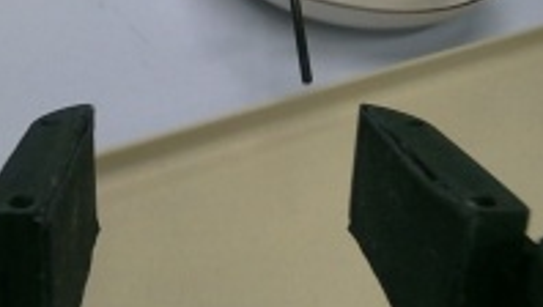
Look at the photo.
### Would point (303,141) be more than 400 mm from the camera in this shot?
Nope.

### What's the depth to point (39,163)? In millimetres, please.
81 mm.

### How far does the camera sit from point (149,149)? In millimetres, please.
239 mm.

### Camera-to-point (45,4) range? In millimetres, please.
309 mm.

### Judge whether point (464,259) lies more than 40 mm away from the camera.
Yep.

### What depth would a depth sensor at the camera report for point (146,42)? In millimetres, please.
300 mm.

